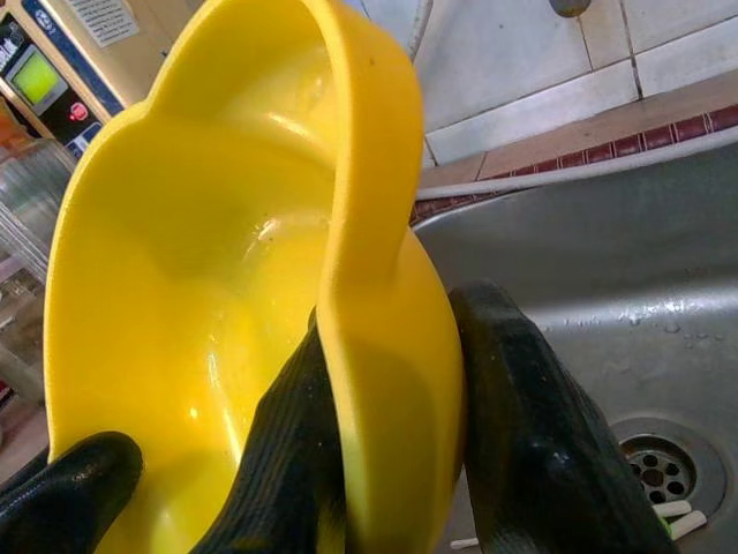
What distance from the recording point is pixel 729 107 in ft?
1.000

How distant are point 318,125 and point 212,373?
97mm

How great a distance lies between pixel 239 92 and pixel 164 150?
0.092ft

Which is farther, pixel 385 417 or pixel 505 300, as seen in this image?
pixel 505 300

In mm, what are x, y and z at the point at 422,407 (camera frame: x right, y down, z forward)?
(7, 18, 62)

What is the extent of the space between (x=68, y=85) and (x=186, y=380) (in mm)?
320

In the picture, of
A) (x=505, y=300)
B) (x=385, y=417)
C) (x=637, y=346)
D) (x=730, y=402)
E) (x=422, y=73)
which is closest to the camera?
(x=385, y=417)

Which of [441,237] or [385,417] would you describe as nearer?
[385,417]

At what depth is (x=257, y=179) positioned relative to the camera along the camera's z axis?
0.387ft

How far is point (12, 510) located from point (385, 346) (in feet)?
0.361

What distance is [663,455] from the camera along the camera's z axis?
316 mm

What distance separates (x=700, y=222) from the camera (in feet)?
1.080

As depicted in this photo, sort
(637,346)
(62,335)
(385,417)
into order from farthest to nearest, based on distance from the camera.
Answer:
(637,346) > (62,335) > (385,417)

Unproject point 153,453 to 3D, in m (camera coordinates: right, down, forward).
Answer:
(-0.066, 0.056, 0.141)

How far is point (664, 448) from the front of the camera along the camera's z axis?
1.044 feet

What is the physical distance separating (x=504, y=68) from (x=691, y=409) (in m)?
0.304

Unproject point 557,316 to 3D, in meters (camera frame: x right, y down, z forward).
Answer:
(0.172, 0.042, 0.421)

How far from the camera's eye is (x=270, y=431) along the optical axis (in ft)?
0.198

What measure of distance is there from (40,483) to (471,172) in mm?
387

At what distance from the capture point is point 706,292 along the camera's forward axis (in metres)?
0.359

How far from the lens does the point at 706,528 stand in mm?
278

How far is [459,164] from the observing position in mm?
454

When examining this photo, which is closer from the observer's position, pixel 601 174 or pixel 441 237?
pixel 601 174
